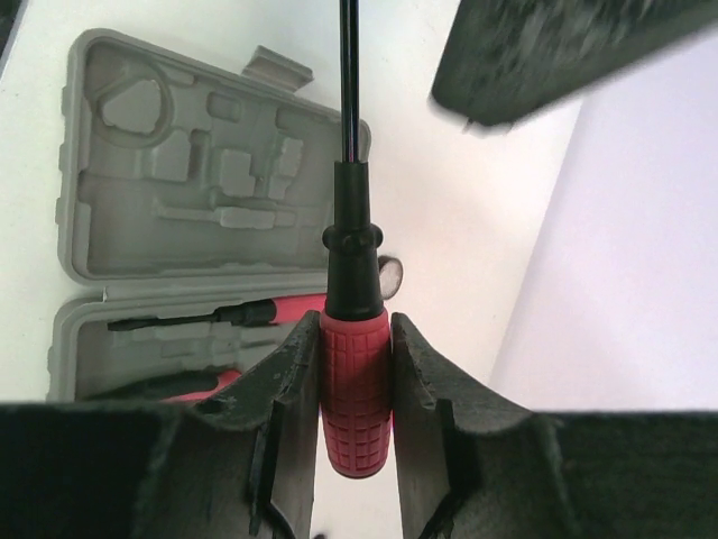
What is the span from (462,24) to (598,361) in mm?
659

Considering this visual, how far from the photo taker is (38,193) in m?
0.210

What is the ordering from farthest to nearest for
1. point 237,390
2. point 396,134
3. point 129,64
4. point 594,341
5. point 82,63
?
point 594,341 > point 396,134 > point 129,64 > point 82,63 > point 237,390

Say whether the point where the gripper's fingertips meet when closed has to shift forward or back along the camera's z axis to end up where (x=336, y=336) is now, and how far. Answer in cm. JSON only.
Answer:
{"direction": "back", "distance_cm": 3.1}

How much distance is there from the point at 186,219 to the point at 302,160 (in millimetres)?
97

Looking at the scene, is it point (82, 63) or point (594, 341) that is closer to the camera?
point (82, 63)

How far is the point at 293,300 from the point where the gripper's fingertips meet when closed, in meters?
0.179

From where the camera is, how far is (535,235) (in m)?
0.721

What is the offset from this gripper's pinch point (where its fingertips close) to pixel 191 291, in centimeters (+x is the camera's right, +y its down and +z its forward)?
(-10.0, -0.4, 11.0)

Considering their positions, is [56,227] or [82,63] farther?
[56,227]

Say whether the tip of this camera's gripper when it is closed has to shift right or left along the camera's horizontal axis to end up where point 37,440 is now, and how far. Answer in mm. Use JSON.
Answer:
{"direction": "left", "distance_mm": 23}

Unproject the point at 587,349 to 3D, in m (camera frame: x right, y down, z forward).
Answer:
(0.338, 0.121, 0.654)

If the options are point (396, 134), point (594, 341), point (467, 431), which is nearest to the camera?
point (467, 431)

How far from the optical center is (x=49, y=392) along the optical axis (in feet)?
0.742

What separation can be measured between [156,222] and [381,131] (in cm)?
21.0

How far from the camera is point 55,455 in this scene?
3.2 cm

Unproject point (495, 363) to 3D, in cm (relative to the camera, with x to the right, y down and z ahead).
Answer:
(22.1, 15.7, 72.9)

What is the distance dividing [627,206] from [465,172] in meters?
0.331

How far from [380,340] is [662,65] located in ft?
2.637

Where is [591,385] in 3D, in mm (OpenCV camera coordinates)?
(338, 172, 641)

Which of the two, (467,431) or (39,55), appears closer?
(467,431)

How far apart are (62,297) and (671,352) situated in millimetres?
691

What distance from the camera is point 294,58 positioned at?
11.73 inches

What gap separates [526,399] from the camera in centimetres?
69.1

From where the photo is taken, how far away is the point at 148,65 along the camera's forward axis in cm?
22.2

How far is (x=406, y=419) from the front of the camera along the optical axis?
9.5 cm

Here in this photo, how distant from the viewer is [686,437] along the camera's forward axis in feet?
0.109
